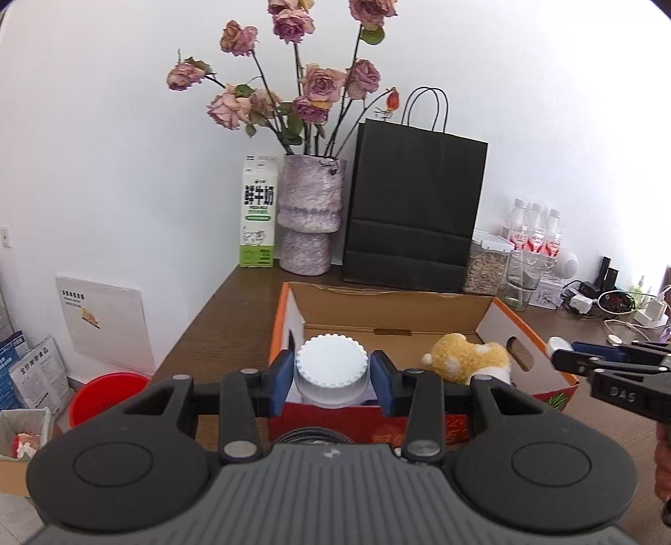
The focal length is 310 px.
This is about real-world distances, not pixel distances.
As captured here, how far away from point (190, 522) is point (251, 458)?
0.021 metres

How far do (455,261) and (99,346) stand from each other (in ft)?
3.856

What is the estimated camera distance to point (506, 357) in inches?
12.89

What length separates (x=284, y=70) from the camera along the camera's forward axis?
0.581 metres

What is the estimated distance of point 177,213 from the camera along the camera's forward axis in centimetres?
71.5

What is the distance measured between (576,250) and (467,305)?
56.8cm

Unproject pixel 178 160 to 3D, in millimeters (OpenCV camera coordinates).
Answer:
(-382, -297, 664)

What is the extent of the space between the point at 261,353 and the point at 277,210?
1.111 feet

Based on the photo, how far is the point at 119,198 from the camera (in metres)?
0.699

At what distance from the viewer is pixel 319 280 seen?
25.13 inches

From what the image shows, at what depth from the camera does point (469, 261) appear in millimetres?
627

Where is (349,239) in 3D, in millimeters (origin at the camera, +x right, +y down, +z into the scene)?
(31, -81, 611)

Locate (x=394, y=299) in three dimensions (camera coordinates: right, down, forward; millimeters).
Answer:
(88, 28, 447)

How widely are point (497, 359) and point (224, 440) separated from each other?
1.123 ft

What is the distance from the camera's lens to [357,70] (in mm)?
429

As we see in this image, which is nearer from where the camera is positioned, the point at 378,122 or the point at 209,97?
the point at 378,122

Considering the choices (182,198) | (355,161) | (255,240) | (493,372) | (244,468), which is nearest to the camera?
(244,468)

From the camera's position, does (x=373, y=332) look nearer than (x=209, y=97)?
Yes

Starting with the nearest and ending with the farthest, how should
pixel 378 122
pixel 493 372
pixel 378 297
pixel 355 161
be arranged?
pixel 493 372 < pixel 378 297 < pixel 378 122 < pixel 355 161

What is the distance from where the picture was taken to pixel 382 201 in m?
0.586

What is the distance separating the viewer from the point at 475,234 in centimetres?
65.4

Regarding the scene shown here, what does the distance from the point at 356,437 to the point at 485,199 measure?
64.6 cm

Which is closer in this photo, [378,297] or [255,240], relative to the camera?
[378,297]
